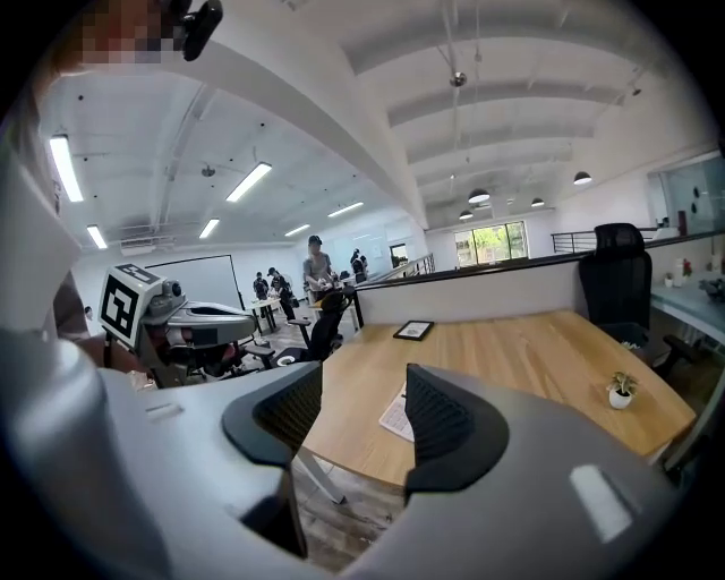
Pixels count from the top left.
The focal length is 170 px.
[request] What's the camera's distance to the point at (230, 241)? I need it in m.
[reply] 4.52
[request] How far is the point at (230, 241) away from the point at (506, 220)? I need it in m.
[reply] 9.32
[request] Range to the point at (252, 146)? I need it in m.
[reply] 2.22
[request] So how far away from us is the point at (506, 220) in this picture? I need it in m.
[reply] 4.82
[request] Distance of the point at (298, 274) from the lens? I need it in m.
[reply] 6.03
[request] Camera-to-point at (502, 171) range? I need it in m.
[reply] 3.77
